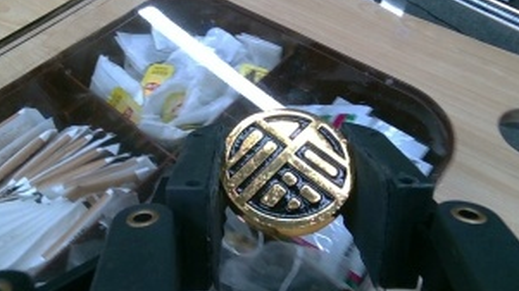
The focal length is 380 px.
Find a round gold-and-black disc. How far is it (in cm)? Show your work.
Location: (287, 171)
Edge pixels: (287, 111), (287, 235)
Span in pixels = 235 - 111 = 124 px
Real span ≈ 3.1 cm
Distance = focal length · real span / span in pixels = 380 · 3.1 / 124 = 9.5 cm
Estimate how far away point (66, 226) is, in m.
0.197
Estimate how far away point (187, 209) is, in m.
0.071
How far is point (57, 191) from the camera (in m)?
0.209
